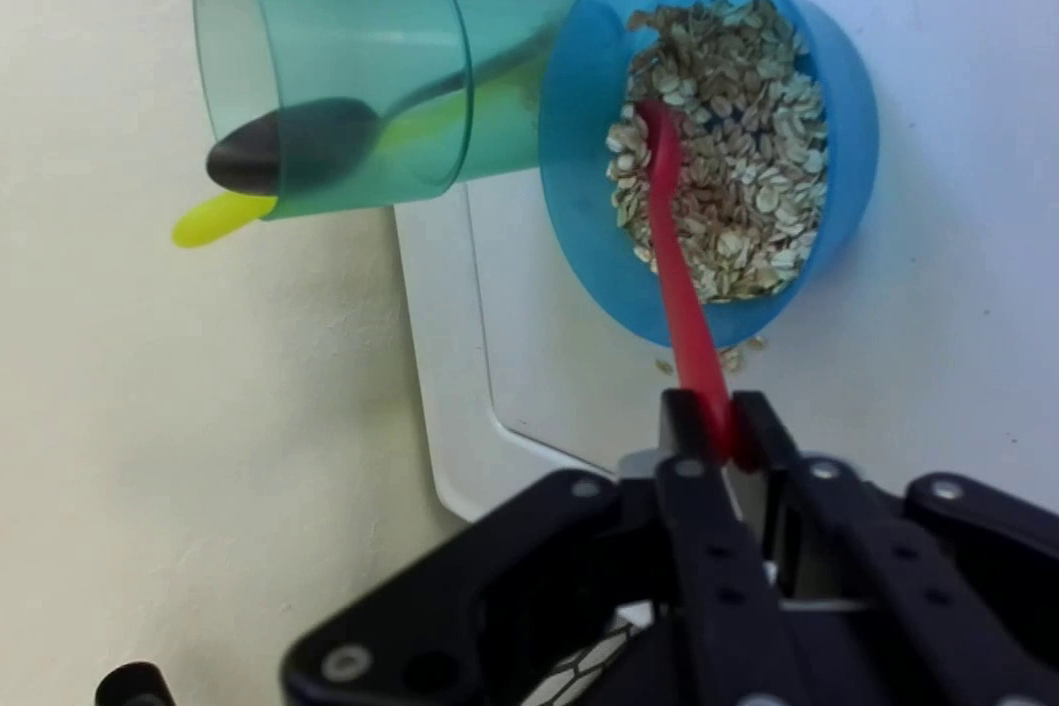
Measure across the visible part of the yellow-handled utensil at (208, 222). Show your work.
Real span ~ 3.0 cm
Edges: (172, 240), (261, 196)
Span in the image = sqrt((261 - 172)**2 + (240 - 196)**2) = 99 px
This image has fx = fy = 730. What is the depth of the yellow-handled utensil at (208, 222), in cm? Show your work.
Depth = focal length * real span / span in the image = 730 * 3.0 / 99 = 22.1 cm
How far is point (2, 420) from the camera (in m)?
0.41
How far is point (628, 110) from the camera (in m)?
0.26
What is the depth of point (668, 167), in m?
0.24
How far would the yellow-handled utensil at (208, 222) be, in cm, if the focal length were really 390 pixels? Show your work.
Depth = focal length * real span / span in the image = 390 * 3.0 / 99 = 11.8 cm
